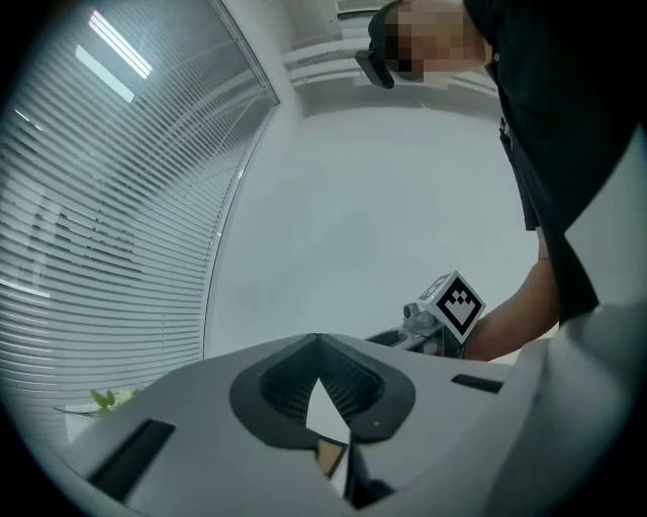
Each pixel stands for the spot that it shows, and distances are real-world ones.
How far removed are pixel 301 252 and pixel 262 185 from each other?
0.487 metres

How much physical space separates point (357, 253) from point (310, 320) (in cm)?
37.9

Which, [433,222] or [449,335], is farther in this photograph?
[433,222]

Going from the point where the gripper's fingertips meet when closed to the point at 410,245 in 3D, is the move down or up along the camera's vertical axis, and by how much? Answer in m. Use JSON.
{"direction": "up", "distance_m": 0.112}

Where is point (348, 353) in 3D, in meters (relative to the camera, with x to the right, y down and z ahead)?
(0.014, 0.052, 0.074)

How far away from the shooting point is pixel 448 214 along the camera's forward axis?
0.628 m

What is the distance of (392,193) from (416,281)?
459mm

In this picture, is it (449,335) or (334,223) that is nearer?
(449,335)

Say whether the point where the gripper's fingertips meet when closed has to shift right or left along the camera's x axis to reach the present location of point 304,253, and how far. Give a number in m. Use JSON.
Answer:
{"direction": "left", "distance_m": 0.097}

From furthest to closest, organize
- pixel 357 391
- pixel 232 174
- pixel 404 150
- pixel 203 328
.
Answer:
pixel 404 150
pixel 232 174
pixel 203 328
pixel 357 391

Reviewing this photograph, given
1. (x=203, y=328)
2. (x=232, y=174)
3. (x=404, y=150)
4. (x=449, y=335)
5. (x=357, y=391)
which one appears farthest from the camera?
(x=404, y=150)

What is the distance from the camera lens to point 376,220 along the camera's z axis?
70.4 centimetres

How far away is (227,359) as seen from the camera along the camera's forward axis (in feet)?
0.216

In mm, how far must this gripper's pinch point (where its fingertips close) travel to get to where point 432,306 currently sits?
121

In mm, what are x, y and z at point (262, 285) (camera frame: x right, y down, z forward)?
(-318, 141, 767)

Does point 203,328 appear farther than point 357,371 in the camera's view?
Yes

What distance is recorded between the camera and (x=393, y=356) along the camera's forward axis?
6.8 centimetres

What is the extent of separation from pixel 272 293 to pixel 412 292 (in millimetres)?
665

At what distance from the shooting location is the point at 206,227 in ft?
1.762

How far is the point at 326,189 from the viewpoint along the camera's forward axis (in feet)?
2.704

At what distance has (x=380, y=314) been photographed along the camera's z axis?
2.026 ft

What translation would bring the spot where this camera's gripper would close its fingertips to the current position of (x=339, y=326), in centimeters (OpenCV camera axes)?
(6.6, 25.3, 53.8)

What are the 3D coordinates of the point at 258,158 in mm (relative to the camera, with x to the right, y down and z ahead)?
(-377, -592, 759)

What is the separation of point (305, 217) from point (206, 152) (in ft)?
1.852

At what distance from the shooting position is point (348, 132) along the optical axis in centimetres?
94.2

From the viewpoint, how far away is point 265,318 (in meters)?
0.724

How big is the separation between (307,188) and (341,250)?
0.448m
